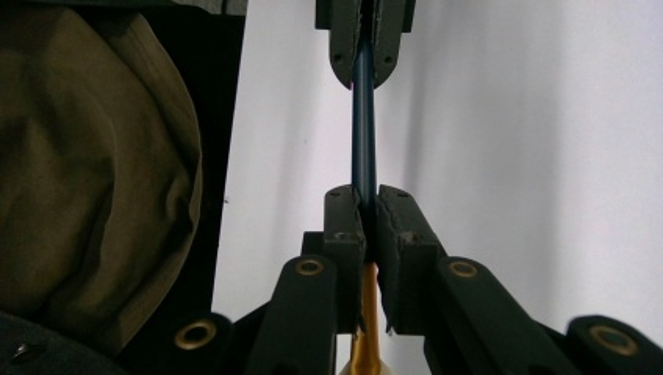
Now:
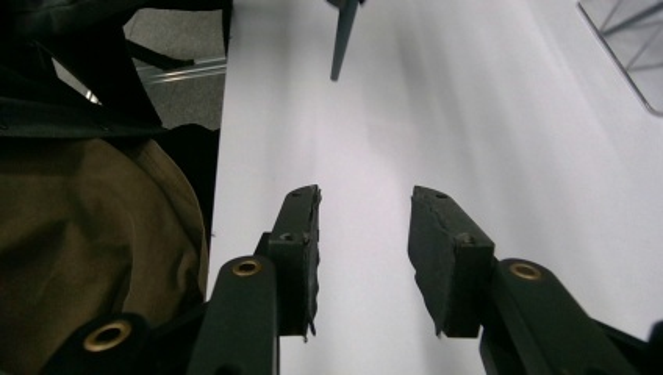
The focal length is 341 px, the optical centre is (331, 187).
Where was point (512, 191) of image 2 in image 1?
[579, 223]
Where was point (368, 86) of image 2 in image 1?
[444, 33]
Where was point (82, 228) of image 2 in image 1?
[50, 135]
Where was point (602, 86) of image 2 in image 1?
out of view
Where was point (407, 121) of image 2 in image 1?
[483, 99]
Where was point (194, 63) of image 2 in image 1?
out of view
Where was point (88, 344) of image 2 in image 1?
on the gripper
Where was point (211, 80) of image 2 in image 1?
out of view
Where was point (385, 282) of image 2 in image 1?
hidden
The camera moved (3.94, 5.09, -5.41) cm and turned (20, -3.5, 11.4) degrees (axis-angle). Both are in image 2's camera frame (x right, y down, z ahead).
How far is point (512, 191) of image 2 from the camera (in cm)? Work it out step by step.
Match in image 1: (579, 223)
Lens distortion: small
Corrected for the turn = (579, 223) rotated by (-20, 3.5, -11.4) degrees = (649, 296)
Disparity in x = 649 - 512 = 137 px
Pixels from centre = 649 - 331 = 318 px
Depth = (focal length × move right - pixels from centre × move ahead) / disparity = (341 × 3.94 - 318 × (-5.41)) / 137 = (1343.54 - (-1720.38)) / 137 = 3063.92 / 137 = 22.4 cm
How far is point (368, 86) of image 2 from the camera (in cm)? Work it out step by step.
Match in image 1: (444, 33)
Lens distortion: small
Corrected for the turn = (444, 33) rotated by (-20, 3.5, -11.4) degrees = (436, 140)
Disparity in x = 436 - 368 = 68 px
Pixels from centre = 436 - 331 = 105 px
Depth = (focal length × move right - pixels from centre × move ahead) / disparity = (341 × 3.94 - 105 × (-5.41)) / 68 = (1343.54 - (-568.05)) / 68 = 1911.59 / 68 = 28.1 cm
